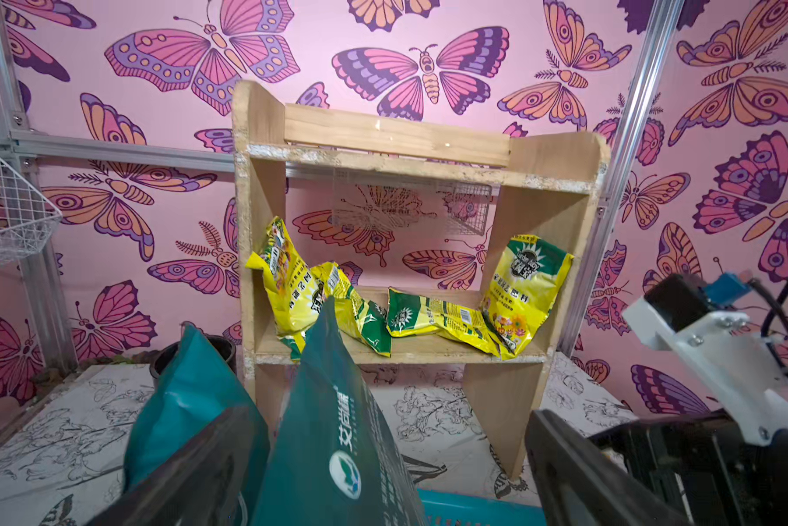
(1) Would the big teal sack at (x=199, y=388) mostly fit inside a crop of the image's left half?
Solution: Yes.
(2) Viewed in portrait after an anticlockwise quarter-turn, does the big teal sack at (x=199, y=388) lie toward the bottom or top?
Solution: Bottom.
